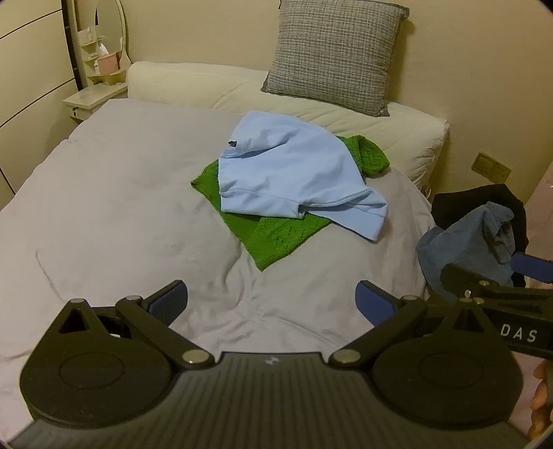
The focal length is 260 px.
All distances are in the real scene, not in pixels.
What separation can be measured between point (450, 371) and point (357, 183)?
0.563 metres

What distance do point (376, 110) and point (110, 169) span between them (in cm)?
83.3

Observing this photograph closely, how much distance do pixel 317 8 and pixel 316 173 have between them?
536 mm

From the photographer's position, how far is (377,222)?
50.8cm

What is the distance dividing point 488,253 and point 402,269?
22.9 centimetres

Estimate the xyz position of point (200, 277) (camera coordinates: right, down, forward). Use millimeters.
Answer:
(-162, 114, 519)

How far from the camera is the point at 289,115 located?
77.3cm

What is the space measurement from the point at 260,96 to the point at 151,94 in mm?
569

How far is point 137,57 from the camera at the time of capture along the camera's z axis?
106.5cm

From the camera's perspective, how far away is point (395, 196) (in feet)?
2.058

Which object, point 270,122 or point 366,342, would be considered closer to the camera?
point 366,342

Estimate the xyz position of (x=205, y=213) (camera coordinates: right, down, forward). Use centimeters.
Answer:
(-17.2, -2.4, 60.1)

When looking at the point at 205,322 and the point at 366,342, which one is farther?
the point at 205,322

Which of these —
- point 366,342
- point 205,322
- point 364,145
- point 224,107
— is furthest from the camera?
point 224,107

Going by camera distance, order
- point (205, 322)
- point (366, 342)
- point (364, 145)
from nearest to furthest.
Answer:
point (366, 342), point (205, 322), point (364, 145)

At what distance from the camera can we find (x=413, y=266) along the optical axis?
0.546 metres

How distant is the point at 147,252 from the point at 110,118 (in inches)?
29.98

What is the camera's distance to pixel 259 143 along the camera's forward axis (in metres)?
0.659

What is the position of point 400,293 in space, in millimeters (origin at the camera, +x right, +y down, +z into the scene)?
(264, 150, 494)

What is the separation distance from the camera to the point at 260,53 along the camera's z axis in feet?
2.727

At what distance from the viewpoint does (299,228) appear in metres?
0.551

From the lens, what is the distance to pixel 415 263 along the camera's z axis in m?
0.554

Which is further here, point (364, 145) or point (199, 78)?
point (199, 78)
